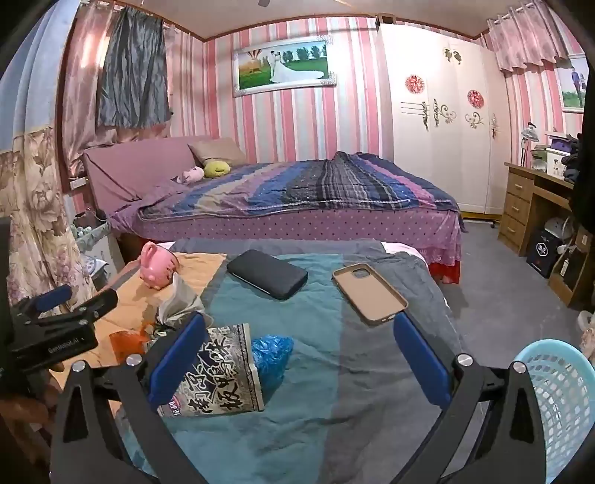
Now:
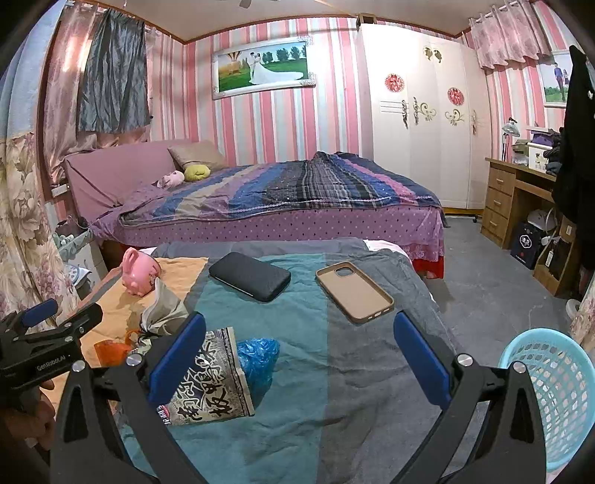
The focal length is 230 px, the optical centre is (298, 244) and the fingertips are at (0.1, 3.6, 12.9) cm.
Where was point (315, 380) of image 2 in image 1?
[326, 379]
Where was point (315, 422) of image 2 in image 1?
[322, 421]
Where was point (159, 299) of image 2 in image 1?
[176, 294]
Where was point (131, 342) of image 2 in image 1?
[146, 334]
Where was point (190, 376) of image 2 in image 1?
[203, 369]
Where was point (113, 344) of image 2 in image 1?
[128, 335]
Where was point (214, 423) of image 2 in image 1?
[224, 416]
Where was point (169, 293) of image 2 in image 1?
[187, 287]
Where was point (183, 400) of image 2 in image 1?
[194, 392]
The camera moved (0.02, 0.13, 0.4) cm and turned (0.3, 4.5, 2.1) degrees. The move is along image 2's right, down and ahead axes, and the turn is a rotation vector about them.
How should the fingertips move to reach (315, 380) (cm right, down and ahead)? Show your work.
In image 1: (326, 379)
Lens distortion: too large to triangulate
Depth by eye ≈ 22.3 cm
Right of the camera ≈ 1.9 cm
Down from the camera ≈ 15.1 cm
From the fingertips = (right, down, depth) - fingertips = (1.9, 15.1, 22.3) - (0.1, 3.6, 12.9) = (1.8, 11.5, 9.4) cm
Would closing now pinch that exact spot? no
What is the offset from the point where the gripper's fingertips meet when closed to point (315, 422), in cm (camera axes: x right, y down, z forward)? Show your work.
In image 1: (322, 421)
Lens distortion: too large to triangulate
Depth by eye ≈ 17.0 cm
Right of the camera ≈ 1.7 cm
Down from the camera ≈ 17.0 cm
From the fingertips = (right, down, depth) - fingertips = (1.7, 17.0, 17.0) - (0.1, 3.6, 12.9) = (1.6, 13.4, 4.1) cm
Would closing now pinch that exact spot? no
